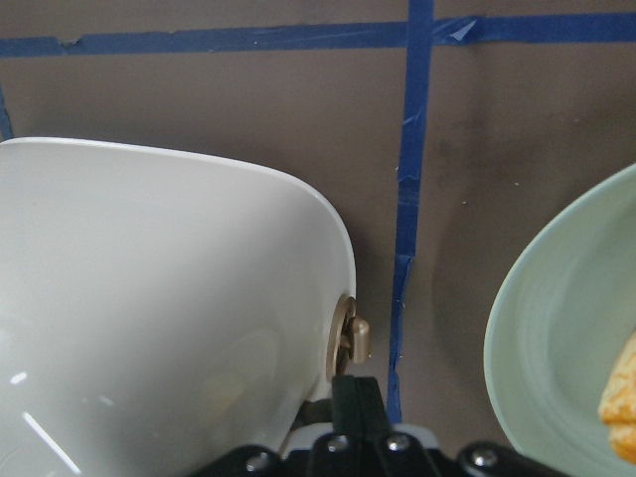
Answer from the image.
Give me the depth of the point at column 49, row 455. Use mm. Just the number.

103

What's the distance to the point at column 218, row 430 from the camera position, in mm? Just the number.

126

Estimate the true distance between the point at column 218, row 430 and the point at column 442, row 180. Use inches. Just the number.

5.6

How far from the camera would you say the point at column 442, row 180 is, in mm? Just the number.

210

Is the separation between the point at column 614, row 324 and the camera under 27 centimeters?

yes

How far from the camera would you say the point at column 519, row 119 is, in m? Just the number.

0.191

